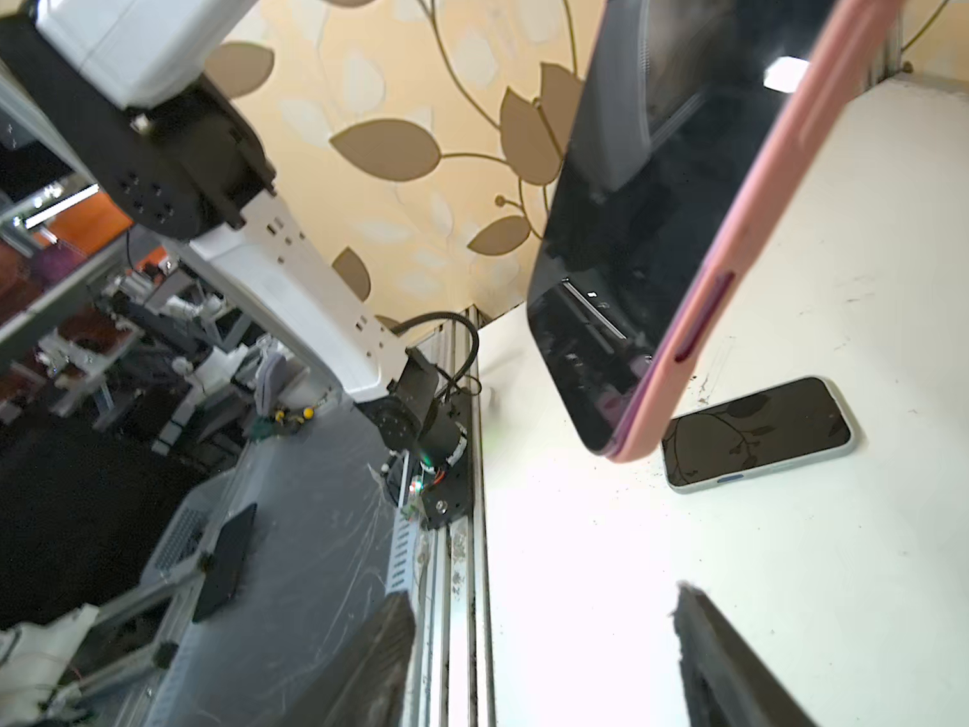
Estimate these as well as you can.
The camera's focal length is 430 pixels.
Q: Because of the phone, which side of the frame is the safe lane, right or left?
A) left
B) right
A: A)
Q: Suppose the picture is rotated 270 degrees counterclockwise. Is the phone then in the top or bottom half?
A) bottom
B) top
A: A)
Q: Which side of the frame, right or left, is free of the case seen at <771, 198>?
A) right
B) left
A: B)
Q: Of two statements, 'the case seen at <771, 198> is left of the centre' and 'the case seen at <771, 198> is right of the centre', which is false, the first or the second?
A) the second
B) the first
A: B)
